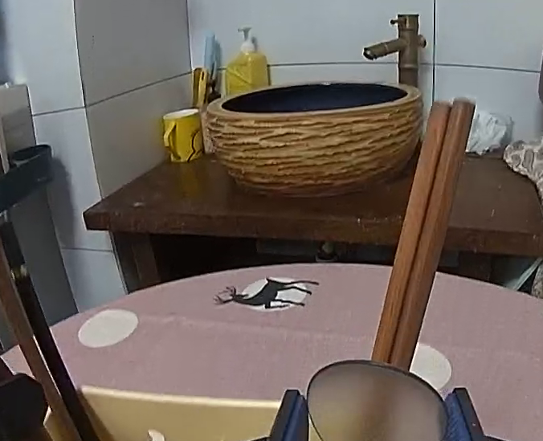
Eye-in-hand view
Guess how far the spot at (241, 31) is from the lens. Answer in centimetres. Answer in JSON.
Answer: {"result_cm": 114.4}
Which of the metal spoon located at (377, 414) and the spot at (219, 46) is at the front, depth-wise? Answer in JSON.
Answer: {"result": "metal spoon located at (377, 414)"}
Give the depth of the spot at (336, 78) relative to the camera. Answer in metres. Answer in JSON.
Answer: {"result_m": 1.112}
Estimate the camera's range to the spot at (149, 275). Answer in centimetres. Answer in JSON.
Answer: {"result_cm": 92.9}
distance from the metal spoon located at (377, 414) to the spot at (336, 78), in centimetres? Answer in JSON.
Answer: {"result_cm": 107.7}
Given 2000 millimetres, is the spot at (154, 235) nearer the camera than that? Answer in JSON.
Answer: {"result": true}
